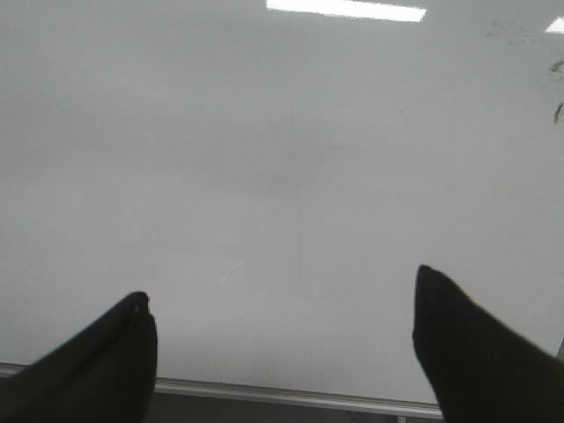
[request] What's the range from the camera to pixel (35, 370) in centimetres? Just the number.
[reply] 7.7
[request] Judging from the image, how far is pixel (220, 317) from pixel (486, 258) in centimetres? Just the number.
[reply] 23.5
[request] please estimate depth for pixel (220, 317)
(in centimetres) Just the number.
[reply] 39.7
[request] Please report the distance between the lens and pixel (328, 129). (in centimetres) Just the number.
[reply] 32.3
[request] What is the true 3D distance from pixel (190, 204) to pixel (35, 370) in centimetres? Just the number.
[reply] 27.9
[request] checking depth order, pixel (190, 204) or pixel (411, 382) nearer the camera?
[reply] pixel (190, 204)
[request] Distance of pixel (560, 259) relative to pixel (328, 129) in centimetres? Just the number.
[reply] 22.0
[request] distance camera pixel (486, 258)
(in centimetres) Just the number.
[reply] 36.0
